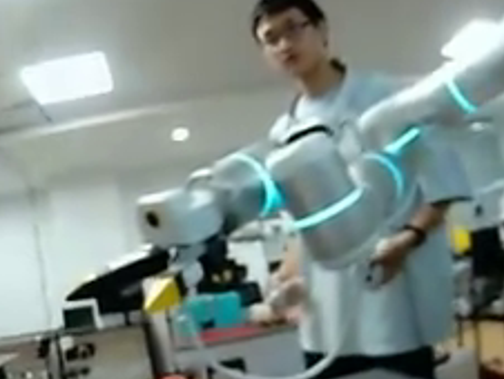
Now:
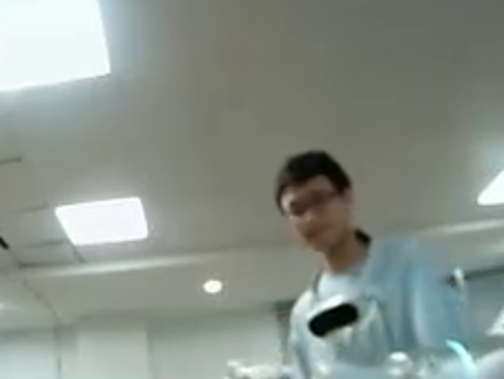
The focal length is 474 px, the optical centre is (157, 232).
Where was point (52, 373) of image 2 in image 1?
[29, 237]
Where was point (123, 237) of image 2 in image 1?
[89, 92]
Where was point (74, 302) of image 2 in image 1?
[45, 162]
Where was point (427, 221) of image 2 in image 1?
[390, 69]
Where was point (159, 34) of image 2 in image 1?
out of view
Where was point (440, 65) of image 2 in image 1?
out of view
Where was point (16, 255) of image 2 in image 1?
out of view
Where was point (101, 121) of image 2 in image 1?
out of view
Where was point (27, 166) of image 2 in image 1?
out of view
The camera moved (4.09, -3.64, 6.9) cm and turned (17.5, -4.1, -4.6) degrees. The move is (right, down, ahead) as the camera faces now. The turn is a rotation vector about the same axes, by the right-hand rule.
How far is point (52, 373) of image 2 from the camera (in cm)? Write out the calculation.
Match in image 1: (29, 237)
Lens distortion: too large to triangulate
Estimated depth ≈ 506.2 cm
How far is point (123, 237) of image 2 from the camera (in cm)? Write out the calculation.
Match in image 1: (89, 92)
Lens distortion: too large to triangulate
Estimated depth ≈ 368.1 cm
